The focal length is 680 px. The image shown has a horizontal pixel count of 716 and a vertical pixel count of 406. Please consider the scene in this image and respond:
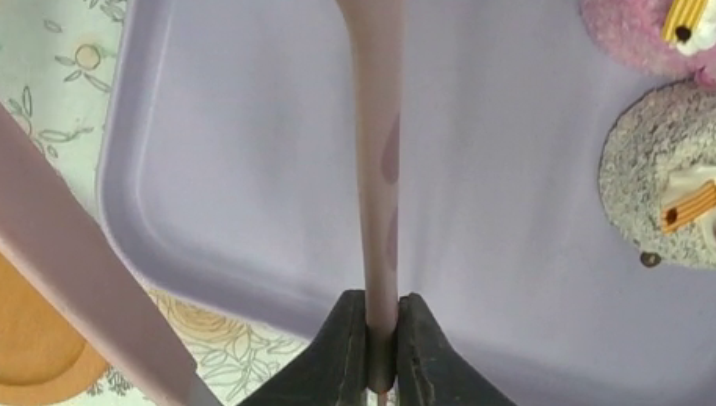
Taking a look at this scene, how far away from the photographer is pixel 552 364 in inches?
9.00

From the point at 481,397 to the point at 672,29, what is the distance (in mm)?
113

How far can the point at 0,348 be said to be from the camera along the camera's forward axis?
255 millimetres

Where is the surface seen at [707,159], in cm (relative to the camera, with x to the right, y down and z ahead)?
(9.3, -1.2, 17.6)

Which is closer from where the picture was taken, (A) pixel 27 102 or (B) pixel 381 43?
(B) pixel 381 43

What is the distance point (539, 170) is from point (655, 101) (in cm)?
3.9

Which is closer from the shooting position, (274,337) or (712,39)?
(712,39)

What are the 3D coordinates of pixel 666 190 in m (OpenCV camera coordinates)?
(0.083, -0.003, 0.179)

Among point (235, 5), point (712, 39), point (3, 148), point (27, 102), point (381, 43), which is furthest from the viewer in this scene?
point (27, 102)

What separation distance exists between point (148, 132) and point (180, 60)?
27mm

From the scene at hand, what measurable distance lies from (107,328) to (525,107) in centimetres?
13.9

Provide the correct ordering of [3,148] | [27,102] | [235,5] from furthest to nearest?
[27,102]
[235,5]
[3,148]

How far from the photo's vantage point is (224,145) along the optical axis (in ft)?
0.742

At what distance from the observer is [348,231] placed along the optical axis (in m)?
0.227

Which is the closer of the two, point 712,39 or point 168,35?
point 712,39

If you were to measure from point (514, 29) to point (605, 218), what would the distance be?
66mm

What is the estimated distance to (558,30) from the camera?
0.659 feet

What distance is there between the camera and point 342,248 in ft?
0.753

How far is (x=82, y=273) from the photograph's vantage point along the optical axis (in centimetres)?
11.9

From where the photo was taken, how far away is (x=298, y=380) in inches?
3.62

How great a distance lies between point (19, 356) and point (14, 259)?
0.545 ft

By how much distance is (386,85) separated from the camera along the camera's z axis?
9.2 centimetres

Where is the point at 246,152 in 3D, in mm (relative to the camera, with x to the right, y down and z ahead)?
(-36, -16, 226)
